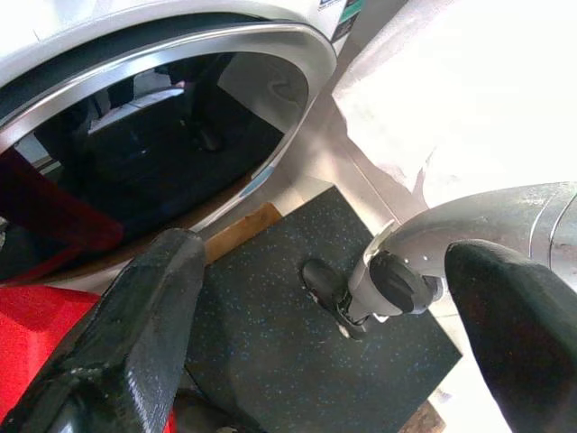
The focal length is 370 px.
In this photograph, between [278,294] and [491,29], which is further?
[278,294]

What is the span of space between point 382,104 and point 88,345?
17.71 inches

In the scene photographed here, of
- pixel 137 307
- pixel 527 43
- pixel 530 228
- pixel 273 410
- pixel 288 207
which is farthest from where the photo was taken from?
pixel 288 207

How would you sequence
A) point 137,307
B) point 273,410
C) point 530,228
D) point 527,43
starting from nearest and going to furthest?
point 137,307
point 530,228
point 527,43
point 273,410

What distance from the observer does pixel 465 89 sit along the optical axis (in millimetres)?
390

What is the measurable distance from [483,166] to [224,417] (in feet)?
1.829

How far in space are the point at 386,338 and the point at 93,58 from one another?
72.6cm

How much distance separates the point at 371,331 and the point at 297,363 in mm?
172

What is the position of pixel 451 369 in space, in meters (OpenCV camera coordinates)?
(0.355, 0.338, 0.790)

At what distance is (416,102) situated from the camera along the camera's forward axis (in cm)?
42.6

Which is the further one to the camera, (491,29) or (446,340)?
(446,340)

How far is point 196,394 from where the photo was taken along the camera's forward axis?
0.644 m

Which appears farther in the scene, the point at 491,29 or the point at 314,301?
the point at 314,301

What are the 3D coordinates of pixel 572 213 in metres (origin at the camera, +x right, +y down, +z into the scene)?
(0.170, -0.001, 0.217)

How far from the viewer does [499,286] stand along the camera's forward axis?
3.03 inches

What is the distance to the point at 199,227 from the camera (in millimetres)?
757

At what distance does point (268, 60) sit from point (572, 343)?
40.3 centimetres

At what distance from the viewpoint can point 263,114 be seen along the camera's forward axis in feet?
1.904

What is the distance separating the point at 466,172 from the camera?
428 millimetres

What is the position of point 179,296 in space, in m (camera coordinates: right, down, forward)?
(-0.023, 0.017, 0.077)

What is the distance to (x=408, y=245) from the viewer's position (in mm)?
381

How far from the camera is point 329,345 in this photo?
2.368 ft

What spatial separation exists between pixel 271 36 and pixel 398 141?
0.771 ft
